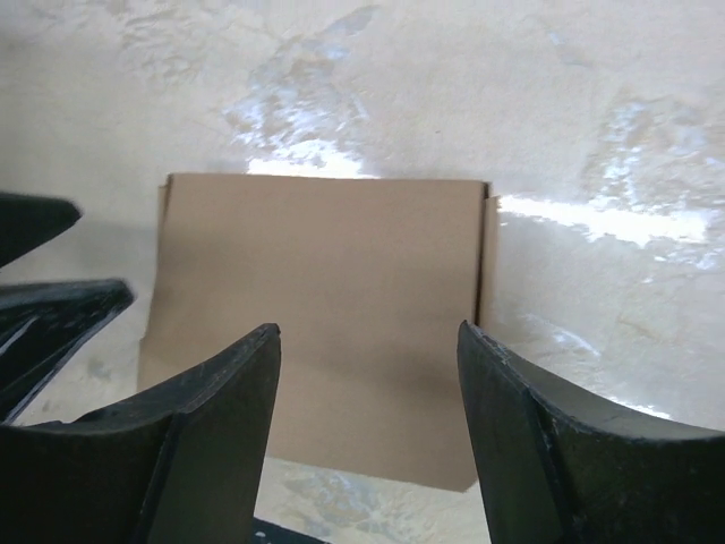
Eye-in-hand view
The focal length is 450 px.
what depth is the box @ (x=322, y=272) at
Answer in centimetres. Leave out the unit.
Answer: 21.9
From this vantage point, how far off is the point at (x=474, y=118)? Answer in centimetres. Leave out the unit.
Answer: 25.4
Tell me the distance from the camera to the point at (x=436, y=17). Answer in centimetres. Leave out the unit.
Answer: 25.7
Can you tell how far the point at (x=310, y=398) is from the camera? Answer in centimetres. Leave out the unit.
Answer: 21.5
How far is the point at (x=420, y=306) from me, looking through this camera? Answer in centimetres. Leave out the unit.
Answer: 20.6
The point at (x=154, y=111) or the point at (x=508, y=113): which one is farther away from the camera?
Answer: point at (x=154, y=111)
